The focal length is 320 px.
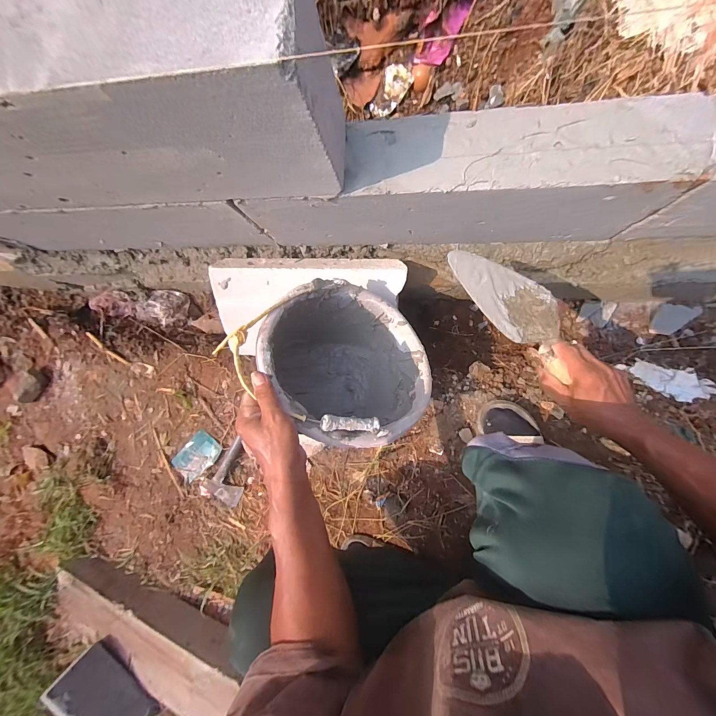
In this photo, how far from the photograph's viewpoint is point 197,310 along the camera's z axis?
905 millimetres

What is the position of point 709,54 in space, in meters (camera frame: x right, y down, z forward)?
(0.418, -0.361, 0.377)

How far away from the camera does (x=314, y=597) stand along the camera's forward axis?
1.039 feet

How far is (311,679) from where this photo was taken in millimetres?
282

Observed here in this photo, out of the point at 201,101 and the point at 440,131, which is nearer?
the point at 201,101

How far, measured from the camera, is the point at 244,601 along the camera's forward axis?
0.378 m

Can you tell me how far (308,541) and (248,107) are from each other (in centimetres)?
42.0

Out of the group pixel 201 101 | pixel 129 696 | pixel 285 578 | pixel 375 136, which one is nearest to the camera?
pixel 201 101

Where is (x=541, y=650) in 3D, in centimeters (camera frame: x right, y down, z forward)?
(11.5, 18.4, 19.9)

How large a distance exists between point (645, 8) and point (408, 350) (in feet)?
1.655

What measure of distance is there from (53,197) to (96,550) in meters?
0.881

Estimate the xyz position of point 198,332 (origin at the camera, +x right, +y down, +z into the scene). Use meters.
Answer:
(-0.437, -0.069, 0.865)

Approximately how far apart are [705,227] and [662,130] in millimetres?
229

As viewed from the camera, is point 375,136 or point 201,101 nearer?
point 201,101

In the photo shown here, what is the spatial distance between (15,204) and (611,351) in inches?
42.52

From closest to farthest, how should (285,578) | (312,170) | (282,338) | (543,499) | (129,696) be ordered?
1. (543,499)
2. (285,578)
3. (312,170)
4. (282,338)
5. (129,696)

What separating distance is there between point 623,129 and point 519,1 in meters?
0.246

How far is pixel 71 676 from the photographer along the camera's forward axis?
0.695 m

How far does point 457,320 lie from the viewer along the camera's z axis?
788 mm

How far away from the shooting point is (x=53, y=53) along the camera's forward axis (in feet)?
0.863

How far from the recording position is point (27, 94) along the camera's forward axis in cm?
27.1

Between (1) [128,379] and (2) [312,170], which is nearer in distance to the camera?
(2) [312,170]

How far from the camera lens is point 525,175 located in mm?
389
